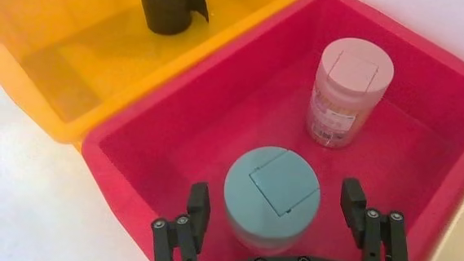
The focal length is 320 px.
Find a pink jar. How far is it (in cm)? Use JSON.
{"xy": [354, 76], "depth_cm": 21.0}
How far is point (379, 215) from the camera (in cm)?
14.9
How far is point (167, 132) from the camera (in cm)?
23.3
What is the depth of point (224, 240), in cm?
23.0
